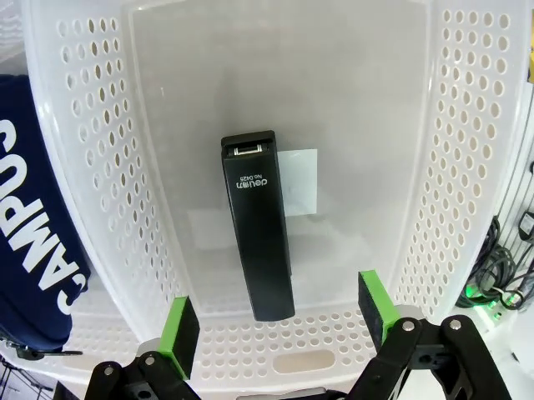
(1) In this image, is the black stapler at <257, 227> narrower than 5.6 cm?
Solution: yes
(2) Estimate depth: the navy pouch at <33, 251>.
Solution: 0.160 m
